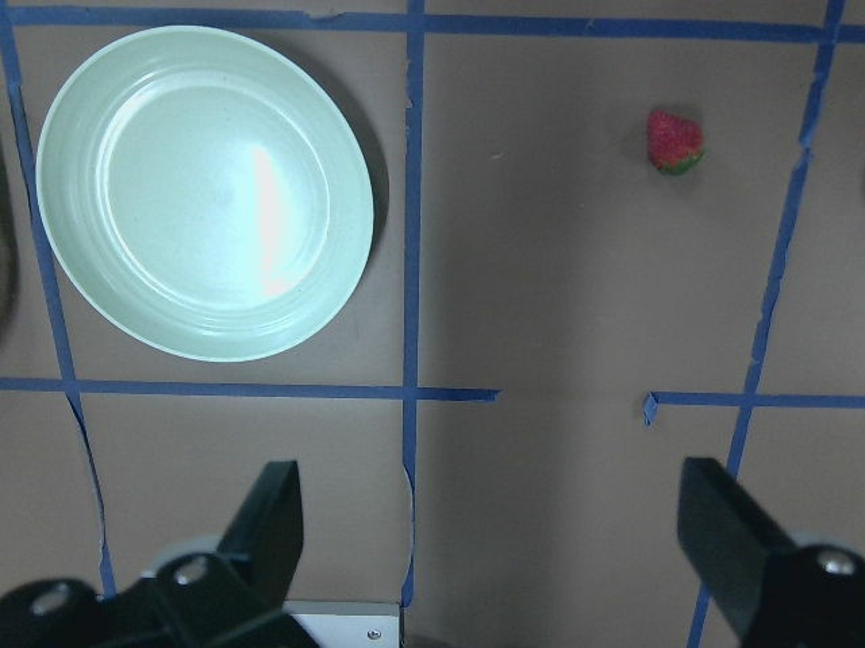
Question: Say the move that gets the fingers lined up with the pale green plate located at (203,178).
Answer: Move 0.164 m to the left and 0.077 m up.

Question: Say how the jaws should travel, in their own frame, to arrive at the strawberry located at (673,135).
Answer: 0.115 m to the right, 0.101 m up and 0.230 m forward from the fingertips.

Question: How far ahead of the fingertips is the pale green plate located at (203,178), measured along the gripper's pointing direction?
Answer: The pale green plate located at (203,178) is 0.246 m ahead.

